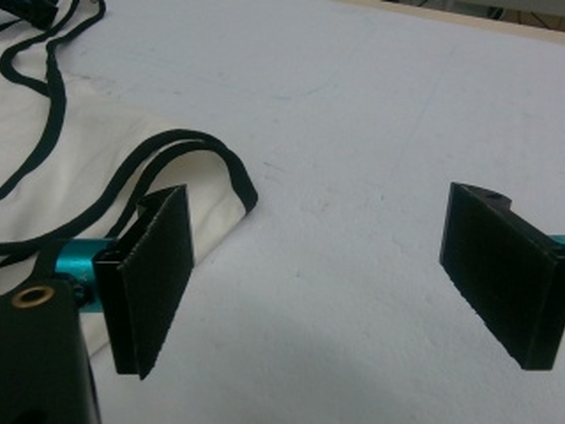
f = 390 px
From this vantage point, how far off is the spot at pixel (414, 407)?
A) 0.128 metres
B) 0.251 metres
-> A
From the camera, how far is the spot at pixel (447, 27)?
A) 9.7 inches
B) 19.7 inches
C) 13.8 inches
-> C
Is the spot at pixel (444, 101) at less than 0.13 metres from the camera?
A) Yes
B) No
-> B
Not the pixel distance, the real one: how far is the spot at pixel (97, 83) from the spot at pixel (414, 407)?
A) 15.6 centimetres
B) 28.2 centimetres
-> B
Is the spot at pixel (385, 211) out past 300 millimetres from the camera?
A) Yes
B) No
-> B
